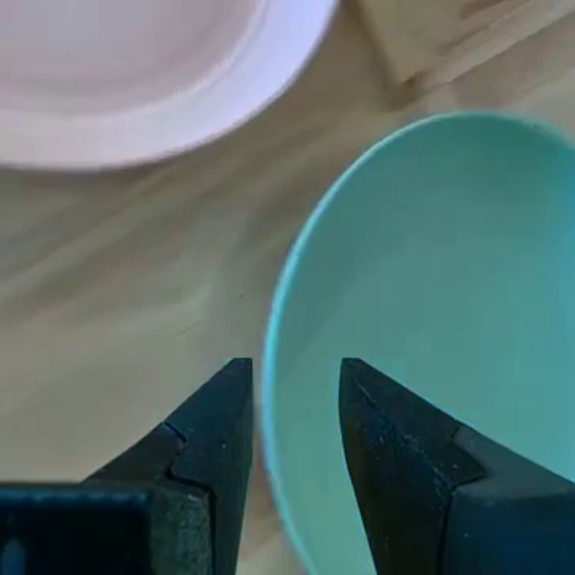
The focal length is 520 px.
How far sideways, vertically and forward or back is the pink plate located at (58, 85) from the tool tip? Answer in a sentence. Reaching the pink plate located at (58, 85) means the fingers travel 7.2 cm left, 6.1 cm up and 7.7 cm forward.
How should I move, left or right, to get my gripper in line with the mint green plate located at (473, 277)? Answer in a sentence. The mint green plate located at (473, 277) is positioned to the gripper's right.
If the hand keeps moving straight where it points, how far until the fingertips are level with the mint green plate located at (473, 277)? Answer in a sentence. Moving straight along its axis, the tool tip reaches the level of the mint green plate located at (473, 277) after 11.0 cm.
